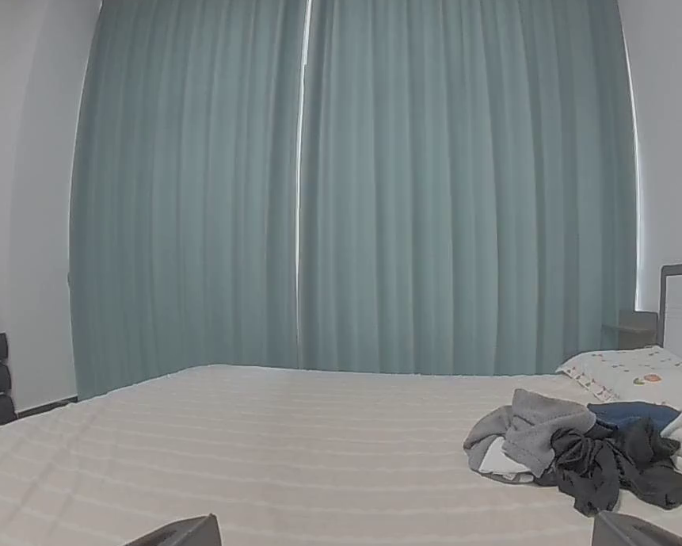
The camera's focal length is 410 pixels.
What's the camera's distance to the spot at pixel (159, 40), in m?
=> 2.441m
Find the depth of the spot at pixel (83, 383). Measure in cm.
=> 246.8cm
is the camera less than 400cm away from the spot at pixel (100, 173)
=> Yes
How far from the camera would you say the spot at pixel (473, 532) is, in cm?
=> 47.9cm
